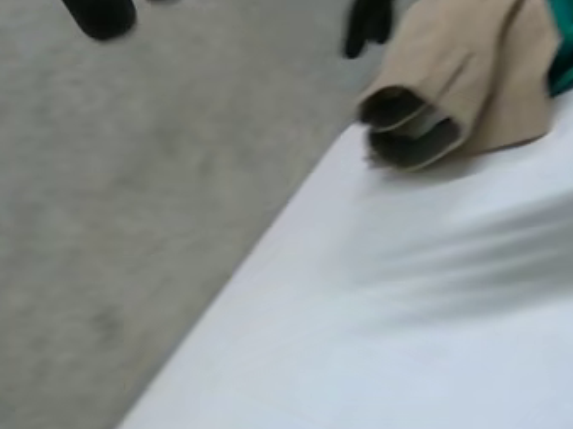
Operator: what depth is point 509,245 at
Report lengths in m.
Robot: ~0.429 meters
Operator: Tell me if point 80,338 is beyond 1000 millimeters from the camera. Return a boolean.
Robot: False
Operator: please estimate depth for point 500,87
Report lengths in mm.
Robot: ~519 millimeters
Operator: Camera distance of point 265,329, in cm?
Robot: ~57.3 centimeters
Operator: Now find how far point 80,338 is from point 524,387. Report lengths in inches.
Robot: ~16.9 inches
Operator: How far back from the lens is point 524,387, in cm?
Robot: ~32.8 centimeters
